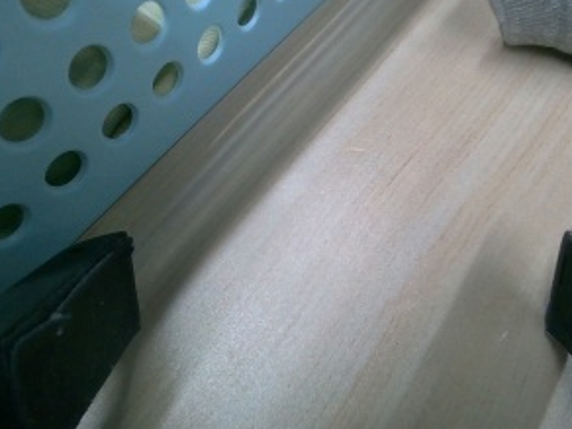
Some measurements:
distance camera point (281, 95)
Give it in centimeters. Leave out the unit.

12.8

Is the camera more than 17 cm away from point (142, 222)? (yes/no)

no

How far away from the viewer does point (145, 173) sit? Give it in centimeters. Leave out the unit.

11.4

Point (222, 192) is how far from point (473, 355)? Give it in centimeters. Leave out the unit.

7.2

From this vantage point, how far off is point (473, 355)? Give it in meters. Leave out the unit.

0.093

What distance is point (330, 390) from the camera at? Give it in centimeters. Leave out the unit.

9.0

